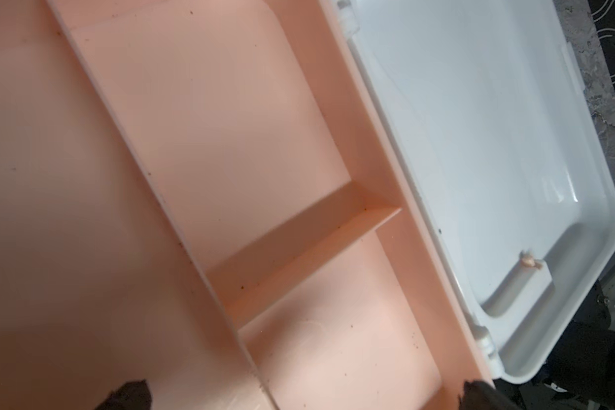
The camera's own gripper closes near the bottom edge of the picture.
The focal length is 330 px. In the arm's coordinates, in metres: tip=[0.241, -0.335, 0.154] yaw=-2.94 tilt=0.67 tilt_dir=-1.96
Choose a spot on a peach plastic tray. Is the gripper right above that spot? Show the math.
Peach plastic tray: at (126, 196)
Spot straight below the gripper: (262, 352)
Gap right in the picture ~ -0.051 m
Gap up in the picture ~ 0.059 m
Picture right, in the arm's axes = (cos(yaw), sin(yaw)) = (cos(-2.94), sin(-2.94)) = (-0.980, -0.200)
Picture up, in the arm's axes = (-sin(yaw), cos(yaw)) = (0.200, -0.980)
Move = gap right * picture right + gap up * picture up = -0.051 * (-0.980, -0.200) + 0.059 * (0.200, -0.980) = (0.062, -0.048) m
Target = tip + move = (0.241, -0.335) + (0.062, -0.048) = (0.303, -0.383) m
Length of the move = sqrt(0.062**2 + (-0.048)**2) = 0.078 m
Lined up (within 0.02 m)? 0.078 >= 0.02, so no
